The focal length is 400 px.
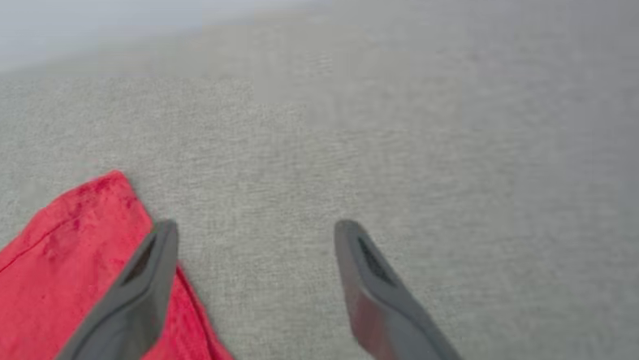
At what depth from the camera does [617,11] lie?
0.314 m

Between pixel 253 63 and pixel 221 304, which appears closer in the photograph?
pixel 221 304

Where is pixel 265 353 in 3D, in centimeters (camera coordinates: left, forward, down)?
(2.3, 16.9, 7.6)

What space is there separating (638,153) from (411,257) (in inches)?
5.15

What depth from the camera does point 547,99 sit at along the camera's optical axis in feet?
0.829

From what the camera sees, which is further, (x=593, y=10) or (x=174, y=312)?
(x=593, y=10)

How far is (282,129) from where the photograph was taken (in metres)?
0.253

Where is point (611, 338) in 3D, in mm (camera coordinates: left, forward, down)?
(-116, 170, 63)

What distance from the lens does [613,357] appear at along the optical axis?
16.6 cm

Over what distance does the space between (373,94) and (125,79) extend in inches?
8.03

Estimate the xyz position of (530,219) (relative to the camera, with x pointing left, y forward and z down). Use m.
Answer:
(-0.098, 0.203, 0.019)

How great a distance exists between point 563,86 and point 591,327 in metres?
0.146

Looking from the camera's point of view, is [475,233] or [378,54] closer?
[475,233]

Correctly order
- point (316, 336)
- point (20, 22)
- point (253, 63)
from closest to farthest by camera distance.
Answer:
point (316, 336)
point (253, 63)
point (20, 22)

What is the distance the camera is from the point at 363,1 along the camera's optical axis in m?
0.358

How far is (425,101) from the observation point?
0.258 meters

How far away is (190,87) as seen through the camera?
29.6 cm

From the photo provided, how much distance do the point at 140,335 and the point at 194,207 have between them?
0.150 metres

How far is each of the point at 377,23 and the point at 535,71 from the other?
117 mm

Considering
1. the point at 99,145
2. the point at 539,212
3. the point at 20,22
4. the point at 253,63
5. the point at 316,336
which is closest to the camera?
the point at 316,336

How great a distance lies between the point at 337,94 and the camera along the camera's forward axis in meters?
0.271

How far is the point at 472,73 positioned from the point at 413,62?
3.7 cm

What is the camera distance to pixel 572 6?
32.1 centimetres
